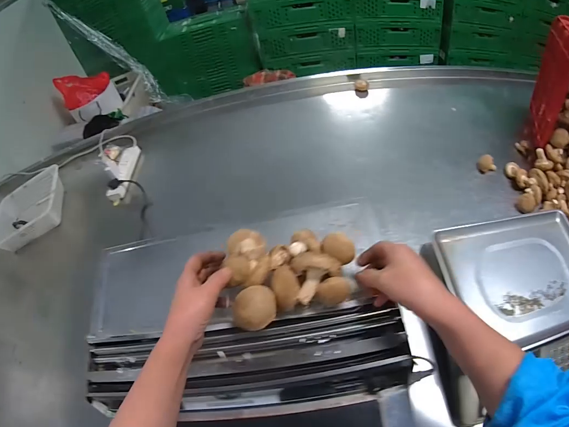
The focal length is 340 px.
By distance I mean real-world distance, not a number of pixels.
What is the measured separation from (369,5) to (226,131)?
4.711ft

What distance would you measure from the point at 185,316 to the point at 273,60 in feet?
6.65

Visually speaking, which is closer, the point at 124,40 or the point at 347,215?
the point at 347,215

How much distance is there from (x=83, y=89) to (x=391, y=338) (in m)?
1.81

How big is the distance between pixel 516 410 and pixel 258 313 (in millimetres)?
305

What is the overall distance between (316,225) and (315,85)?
0.69 meters

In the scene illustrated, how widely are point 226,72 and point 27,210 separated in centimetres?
156.1

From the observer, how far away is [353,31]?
1.84 metres

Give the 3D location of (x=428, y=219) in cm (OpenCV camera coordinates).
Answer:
(31.6, 0.6, 69.3)

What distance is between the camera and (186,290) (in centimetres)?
36.2

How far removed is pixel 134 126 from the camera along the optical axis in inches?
41.61

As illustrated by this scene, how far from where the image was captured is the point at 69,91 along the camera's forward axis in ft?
4.68

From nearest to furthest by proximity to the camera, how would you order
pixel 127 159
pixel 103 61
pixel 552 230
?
pixel 552 230, pixel 127 159, pixel 103 61

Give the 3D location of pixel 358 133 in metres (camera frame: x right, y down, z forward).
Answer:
(0.210, -0.232, 0.930)

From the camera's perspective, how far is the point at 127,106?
1.70 meters

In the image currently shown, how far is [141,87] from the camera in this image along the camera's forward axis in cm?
186.3

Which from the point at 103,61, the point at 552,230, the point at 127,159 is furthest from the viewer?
the point at 103,61

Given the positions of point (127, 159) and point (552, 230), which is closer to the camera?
point (552, 230)

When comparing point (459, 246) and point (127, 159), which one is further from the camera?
point (127, 159)

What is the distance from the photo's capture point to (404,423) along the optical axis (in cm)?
37.5

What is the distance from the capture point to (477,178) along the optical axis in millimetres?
750

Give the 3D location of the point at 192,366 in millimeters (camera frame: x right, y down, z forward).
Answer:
(-123, 199, 398)

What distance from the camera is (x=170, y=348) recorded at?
1.039 ft
